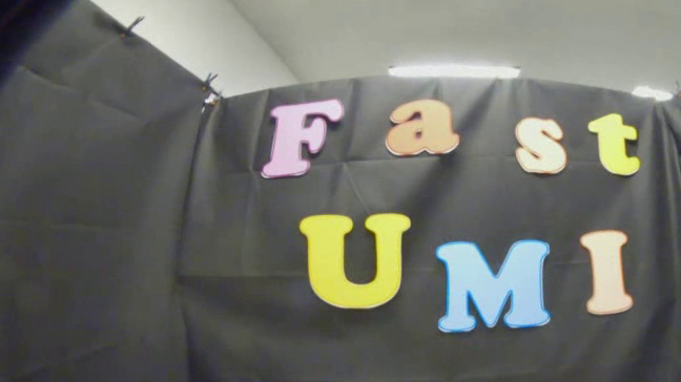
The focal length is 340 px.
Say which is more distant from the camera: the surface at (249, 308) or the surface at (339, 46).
The surface at (339, 46)
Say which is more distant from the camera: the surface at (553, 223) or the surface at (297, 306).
The surface at (297, 306)
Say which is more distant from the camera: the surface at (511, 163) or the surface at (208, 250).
The surface at (208, 250)
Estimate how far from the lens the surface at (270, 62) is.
About 328.8 cm
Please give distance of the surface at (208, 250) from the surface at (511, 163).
About 116.0 cm
